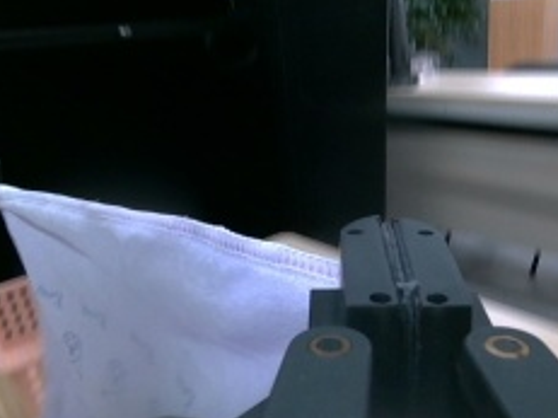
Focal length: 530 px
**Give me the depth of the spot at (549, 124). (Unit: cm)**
145.3 centimeters

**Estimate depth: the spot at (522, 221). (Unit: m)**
1.647 meters

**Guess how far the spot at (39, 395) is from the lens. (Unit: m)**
0.518 meters

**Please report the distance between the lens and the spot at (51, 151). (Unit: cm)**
126.0 centimeters

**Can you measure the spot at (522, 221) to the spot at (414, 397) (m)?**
1.752 meters

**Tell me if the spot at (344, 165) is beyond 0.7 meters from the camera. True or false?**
true

